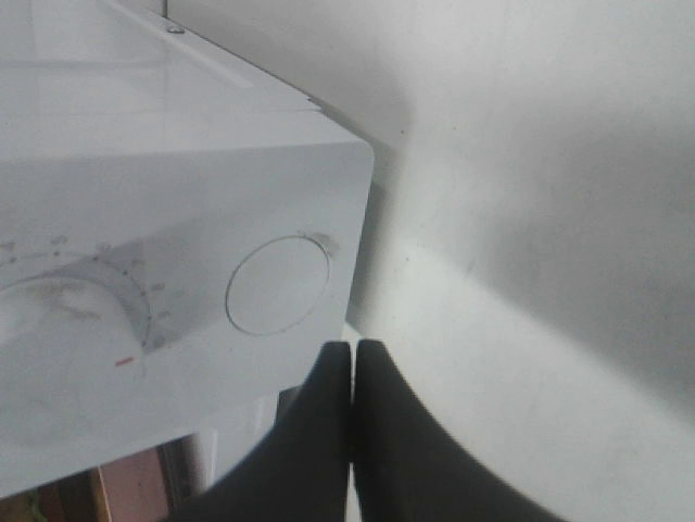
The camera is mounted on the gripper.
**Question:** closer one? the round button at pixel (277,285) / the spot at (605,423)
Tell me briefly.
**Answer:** The spot at (605,423).

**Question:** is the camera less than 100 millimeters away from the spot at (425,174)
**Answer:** No.

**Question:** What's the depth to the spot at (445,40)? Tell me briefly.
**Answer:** Estimated at 156 millimeters.

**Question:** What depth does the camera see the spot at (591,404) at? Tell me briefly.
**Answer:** It's 134 millimeters away.

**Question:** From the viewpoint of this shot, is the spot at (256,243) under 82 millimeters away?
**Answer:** No.

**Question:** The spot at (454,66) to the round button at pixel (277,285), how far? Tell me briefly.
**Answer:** I get 82 millimeters.

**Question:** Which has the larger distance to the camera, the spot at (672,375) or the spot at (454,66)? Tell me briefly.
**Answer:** That would be the spot at (454,66).

